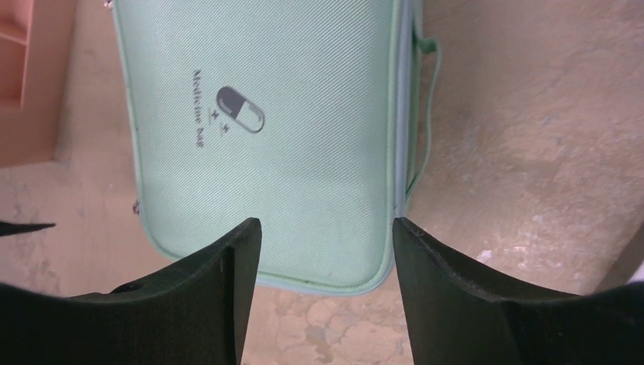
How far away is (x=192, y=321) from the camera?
7.5 cm

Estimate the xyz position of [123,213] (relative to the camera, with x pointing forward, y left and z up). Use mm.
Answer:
(443, 259, -41)

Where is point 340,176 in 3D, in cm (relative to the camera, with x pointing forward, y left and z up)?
(20.9, -1.1, 0.4)

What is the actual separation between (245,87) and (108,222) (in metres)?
0.361

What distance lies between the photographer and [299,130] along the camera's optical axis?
21.1cm

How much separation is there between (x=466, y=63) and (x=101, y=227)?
491 millimetres

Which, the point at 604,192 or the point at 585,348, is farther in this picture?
the point at 604,192

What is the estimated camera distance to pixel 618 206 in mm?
234

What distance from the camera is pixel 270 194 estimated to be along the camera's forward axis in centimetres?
22.7

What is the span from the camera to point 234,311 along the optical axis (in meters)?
0.108

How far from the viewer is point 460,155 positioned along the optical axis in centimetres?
26.9

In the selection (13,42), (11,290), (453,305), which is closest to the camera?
(11,290)

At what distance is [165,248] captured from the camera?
0.282 m

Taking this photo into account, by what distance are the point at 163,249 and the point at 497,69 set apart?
0.301 metres

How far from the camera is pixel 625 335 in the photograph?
0.036 meters

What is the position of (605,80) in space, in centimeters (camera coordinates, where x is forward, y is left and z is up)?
(22.3, -19.3, 6.9)

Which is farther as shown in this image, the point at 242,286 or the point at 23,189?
the point at 23,189

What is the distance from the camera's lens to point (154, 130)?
25.7cm

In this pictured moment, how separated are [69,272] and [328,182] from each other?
524 millimetres

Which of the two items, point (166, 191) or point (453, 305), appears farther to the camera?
point (166, 191)

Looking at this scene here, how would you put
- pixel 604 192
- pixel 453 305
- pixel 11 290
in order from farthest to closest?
pixel 604 192 → pixel 453 305 → pixel 11 290

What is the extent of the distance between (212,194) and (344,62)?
131 mm

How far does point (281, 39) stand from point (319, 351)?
31.8 cm
